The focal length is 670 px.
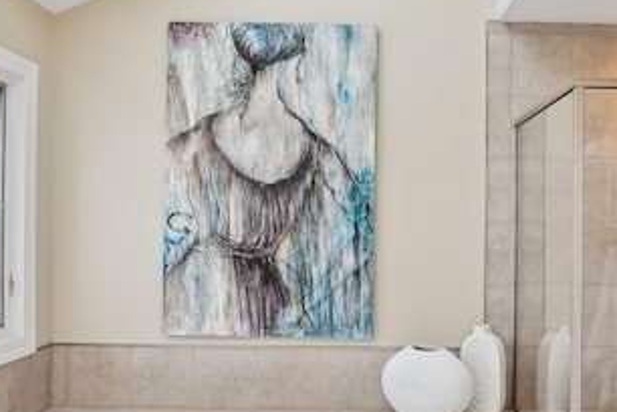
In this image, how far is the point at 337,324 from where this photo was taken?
275 cm

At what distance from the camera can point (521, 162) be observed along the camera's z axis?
2.66m

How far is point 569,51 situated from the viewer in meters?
2.73

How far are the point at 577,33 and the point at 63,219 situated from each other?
2271 millimetres

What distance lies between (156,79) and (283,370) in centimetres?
131

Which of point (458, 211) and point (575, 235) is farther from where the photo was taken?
point (458, 211)

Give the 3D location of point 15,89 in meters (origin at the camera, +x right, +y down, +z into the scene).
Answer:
(-1.09, -0.43, 2.73)

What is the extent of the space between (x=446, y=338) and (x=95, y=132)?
168 centimetres

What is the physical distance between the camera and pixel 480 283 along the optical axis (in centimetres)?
273

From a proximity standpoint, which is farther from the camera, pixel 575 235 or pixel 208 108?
pixel 208 108

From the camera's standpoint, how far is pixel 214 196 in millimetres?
2808

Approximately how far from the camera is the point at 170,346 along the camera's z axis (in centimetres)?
284

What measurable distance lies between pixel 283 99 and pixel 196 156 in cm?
42

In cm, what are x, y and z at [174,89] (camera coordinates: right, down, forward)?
(-53, -47, 286)

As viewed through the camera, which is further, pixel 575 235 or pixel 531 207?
pixel 531 207

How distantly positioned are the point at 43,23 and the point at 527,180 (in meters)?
2.02

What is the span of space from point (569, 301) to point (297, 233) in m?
1.14

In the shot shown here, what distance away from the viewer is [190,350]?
9.29 ft

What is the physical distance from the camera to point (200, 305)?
2812 mm

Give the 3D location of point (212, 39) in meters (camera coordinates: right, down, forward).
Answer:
(-0.38, -0.67, 2.84)

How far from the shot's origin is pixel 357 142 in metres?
2.76
